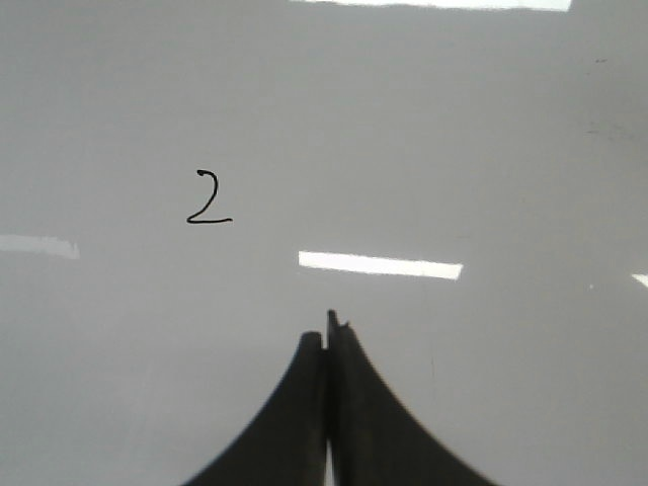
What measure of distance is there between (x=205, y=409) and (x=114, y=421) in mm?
65

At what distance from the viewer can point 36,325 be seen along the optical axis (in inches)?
14.66

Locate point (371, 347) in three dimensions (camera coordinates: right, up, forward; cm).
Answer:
(3.6, -8.5, 36.3)

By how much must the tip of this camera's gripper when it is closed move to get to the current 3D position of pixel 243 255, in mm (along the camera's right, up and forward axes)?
(-61, 14, 259)

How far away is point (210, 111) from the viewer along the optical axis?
1.292ft

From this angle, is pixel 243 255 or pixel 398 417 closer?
pixel 398 417

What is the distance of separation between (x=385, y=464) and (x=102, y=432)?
357 millimetres

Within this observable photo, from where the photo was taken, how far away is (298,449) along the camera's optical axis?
69 mm

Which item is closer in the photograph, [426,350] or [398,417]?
[398,417]

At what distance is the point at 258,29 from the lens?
40.2 cm

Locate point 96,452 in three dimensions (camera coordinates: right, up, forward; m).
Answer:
(-0.160, -0.157, 0.359)

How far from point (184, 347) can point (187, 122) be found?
173 mm

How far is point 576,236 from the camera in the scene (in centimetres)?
36.9

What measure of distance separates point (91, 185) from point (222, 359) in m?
0.168

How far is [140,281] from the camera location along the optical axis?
375 millimetres

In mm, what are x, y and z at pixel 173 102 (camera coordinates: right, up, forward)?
(-116, 102, 396)

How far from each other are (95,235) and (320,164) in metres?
0.179

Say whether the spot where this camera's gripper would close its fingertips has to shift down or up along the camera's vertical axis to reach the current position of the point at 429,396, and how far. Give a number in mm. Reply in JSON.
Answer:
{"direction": "down", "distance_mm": 86}

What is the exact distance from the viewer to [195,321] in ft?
1.213

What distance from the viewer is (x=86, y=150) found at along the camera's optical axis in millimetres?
393

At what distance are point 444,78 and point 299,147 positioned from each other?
126 mm

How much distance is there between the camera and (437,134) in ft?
1.261

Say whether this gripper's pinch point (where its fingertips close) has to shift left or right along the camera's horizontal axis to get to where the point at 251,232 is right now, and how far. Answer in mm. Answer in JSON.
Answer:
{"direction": "left", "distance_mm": 56}

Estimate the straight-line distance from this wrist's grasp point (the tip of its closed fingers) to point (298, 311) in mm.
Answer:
254
